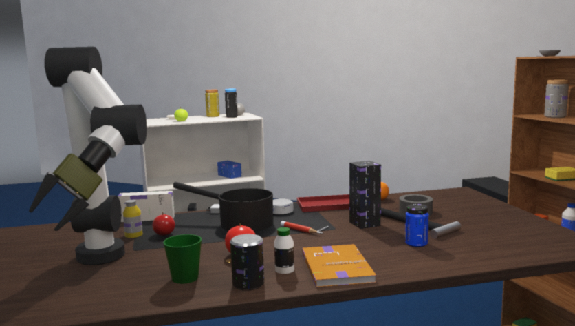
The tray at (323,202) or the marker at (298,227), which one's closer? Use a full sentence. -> The marker at (298,227) and the tray at (323,202) differ in depth, and the closer of them is the marker.
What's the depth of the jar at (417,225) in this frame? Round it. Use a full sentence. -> The distance between the lens and the jar at (417,225) is 138 cm.
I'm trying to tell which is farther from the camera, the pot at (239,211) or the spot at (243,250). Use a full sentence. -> Between the pot at (239,211) and the spot at (243,250), the more distant from the lens is the pot at (239,211).
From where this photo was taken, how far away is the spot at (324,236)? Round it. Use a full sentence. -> The z-distance from the camera to the spot at (324,236) is 151 cm.
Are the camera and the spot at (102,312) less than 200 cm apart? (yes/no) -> Yes
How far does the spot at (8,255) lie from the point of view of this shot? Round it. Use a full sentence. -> In this image, the depth of the spot at (8,255) is roughly 143 cm.
